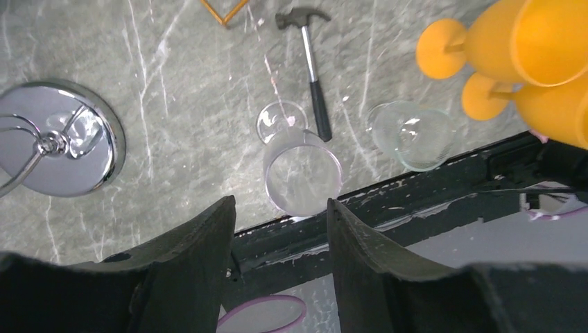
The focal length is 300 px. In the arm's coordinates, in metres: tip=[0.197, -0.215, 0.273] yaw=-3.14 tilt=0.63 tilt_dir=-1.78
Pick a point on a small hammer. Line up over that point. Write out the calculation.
Small hammer: at (297, 17)
Spot straight below the gripper: (272, 174)
Error right in the picture ≈ 0.045 m
Error up in the picture ≈ 0.135 m
Picture right, in the arm's axes = (cos(yaw), sin(yaw)) = (cos(-3.14), sin(-3.14)) = (-1.000, -0.002)
Picture up, in the arm's axes = (-sin(yaw), cos(yaw)) = (0.002, -1.000)
Move = error right × picture right + error up × picture up = 0.045 × (-1.000, -0.002) + 0.135 × (0.002, -1.000) = (-0.045, -0.135) m
New position = tip + move = (0.197, -0.215) + (-0.045, -0.135) = (0.152, -0.350) m
Distance to move = √((-0.045)² + (-0.135)²) = 0.142 m
Lined up before the move (within 0.02 m)? 0.142 ≥ 0.02, so no
